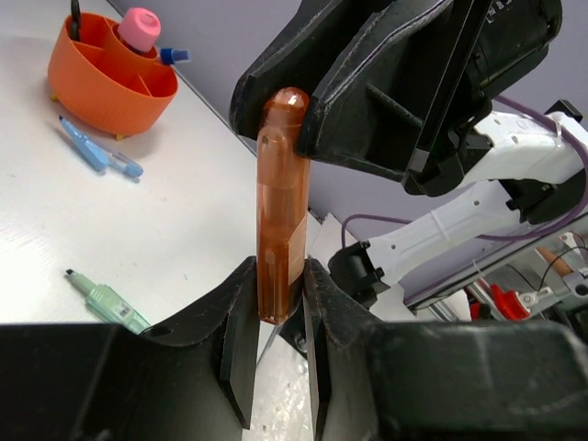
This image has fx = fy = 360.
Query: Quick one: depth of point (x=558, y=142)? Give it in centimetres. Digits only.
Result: 33.8
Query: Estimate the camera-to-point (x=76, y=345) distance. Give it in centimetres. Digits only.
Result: 3.5
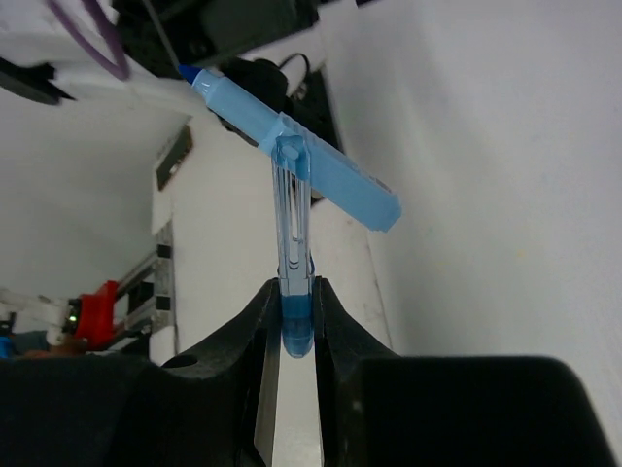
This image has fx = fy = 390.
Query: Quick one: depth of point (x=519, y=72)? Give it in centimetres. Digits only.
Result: 32.9
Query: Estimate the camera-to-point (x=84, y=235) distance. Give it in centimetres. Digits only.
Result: 110.6
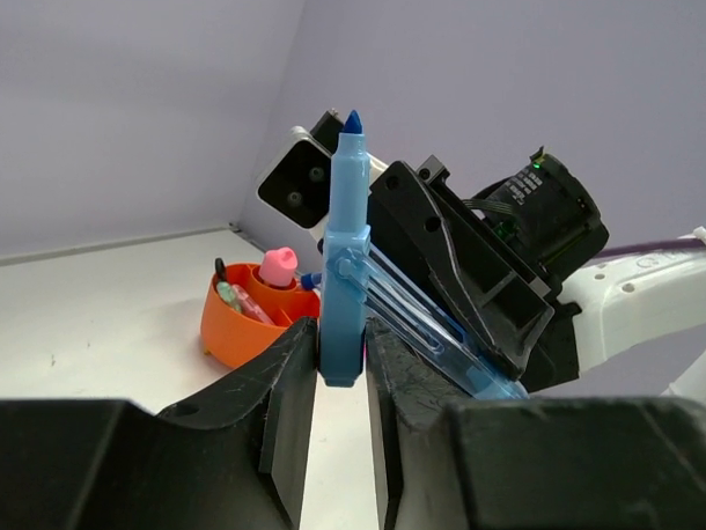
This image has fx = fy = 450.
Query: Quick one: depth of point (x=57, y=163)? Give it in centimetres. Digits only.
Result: 61.0
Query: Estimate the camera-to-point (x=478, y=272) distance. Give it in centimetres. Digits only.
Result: 20.7
